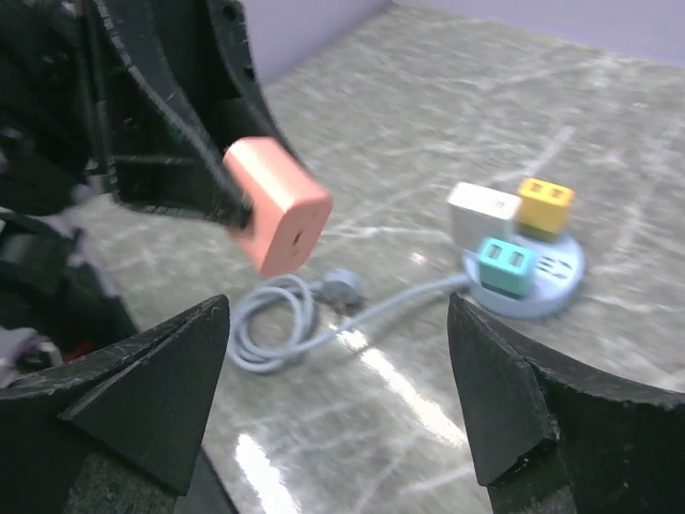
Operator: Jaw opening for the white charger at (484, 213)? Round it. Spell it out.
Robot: Six centimetres.
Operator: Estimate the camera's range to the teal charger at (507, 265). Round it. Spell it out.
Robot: Thirty-three centimetres.
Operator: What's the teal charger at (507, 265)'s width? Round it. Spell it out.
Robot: Four centimetres.
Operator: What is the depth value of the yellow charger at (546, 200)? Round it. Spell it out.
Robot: Thirty-five centimetres.
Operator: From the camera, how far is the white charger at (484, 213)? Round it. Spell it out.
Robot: Thirty-five centimetres.
